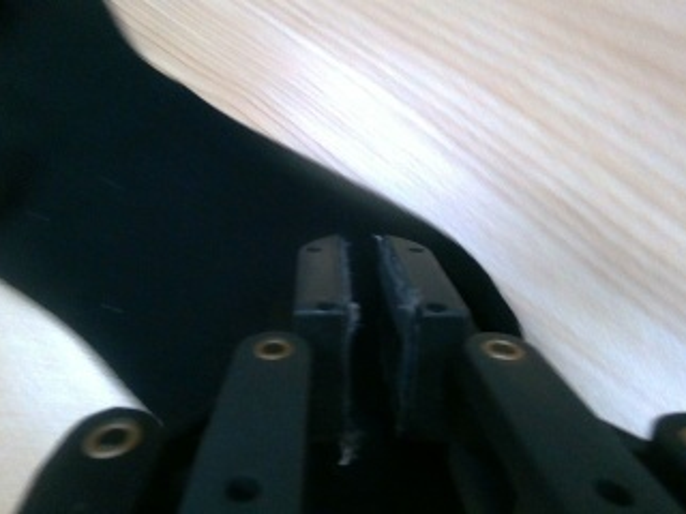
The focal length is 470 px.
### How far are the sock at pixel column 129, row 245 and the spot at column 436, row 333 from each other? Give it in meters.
Roughly 0.074 m

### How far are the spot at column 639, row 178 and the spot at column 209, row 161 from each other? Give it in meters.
Roughly 0.120 m

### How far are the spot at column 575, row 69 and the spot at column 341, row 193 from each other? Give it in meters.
Roughly 0.099 m

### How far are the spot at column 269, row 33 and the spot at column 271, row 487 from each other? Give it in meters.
Roughly 0.166 m

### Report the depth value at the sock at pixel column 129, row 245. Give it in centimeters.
Roughly 10.6 cm

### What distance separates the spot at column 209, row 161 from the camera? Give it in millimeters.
Roughly 117 mm

